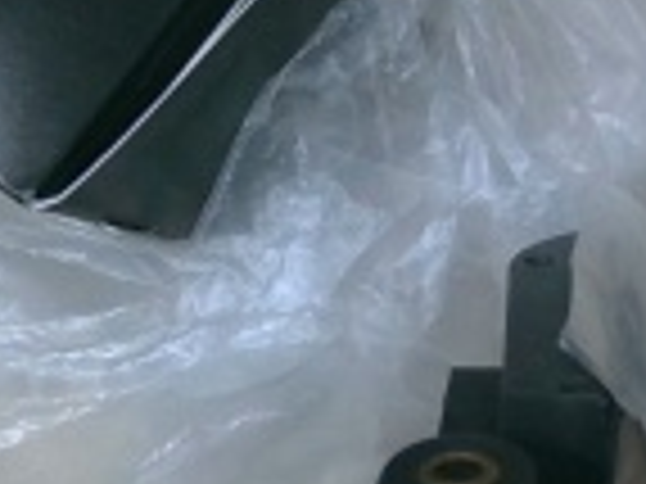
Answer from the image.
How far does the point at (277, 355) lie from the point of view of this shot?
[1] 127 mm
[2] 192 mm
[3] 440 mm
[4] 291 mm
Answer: 1
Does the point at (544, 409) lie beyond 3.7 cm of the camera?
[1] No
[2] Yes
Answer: 2
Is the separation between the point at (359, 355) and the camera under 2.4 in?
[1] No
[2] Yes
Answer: 1
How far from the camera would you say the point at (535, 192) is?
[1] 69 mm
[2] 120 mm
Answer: 2
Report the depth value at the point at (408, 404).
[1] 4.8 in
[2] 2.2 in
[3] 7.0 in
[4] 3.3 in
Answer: 1
